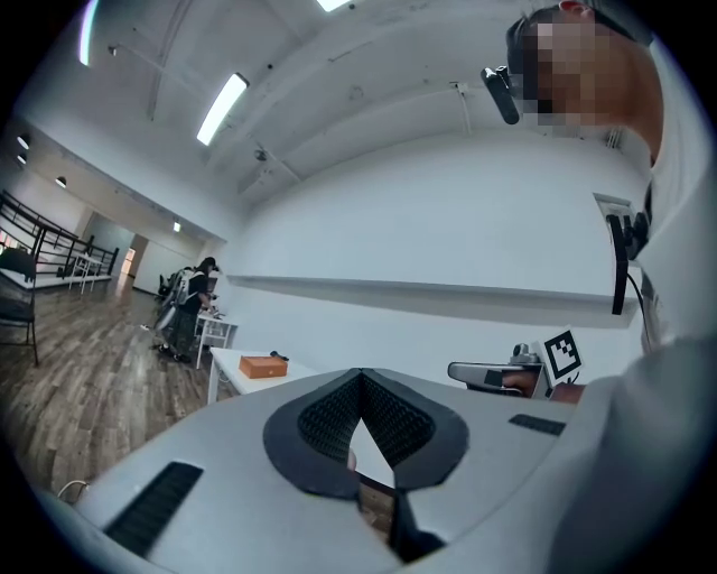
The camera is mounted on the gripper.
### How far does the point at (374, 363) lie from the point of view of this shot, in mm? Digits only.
1119

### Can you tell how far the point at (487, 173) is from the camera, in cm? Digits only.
94.4

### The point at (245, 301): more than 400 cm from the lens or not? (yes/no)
no

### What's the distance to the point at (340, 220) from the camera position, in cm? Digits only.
151.1

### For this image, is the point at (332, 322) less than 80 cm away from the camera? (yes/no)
no

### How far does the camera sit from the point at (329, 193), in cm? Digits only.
175.2

